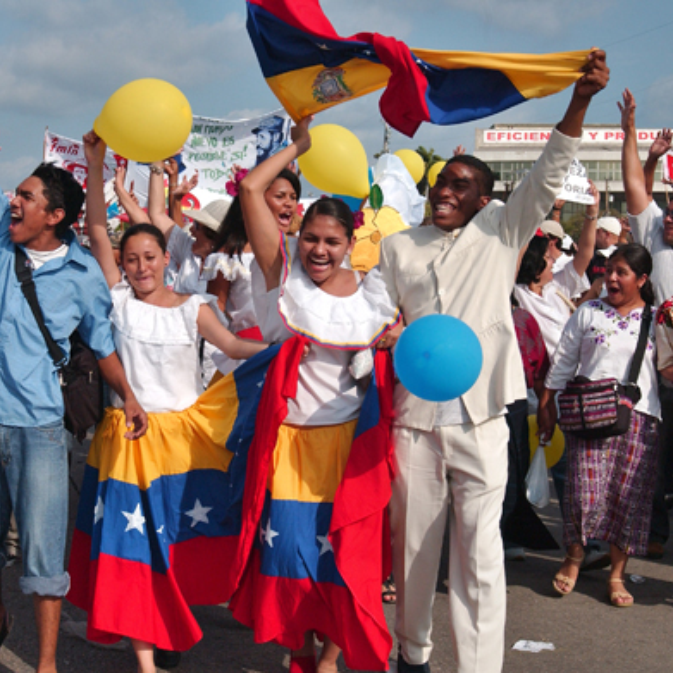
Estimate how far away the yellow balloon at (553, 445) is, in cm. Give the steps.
Opposite edges: (529, 414), (551, 468)
Physical size ≈ 40.7 cm
Size in the image = sqrt((551 - 529)^2 + (468 - 414)^2) = 58 px
Focal length ≈ 860 px
Depth = focal length * physical size / size in the image = 860 * 40.7 / 58 = 603.5 cm
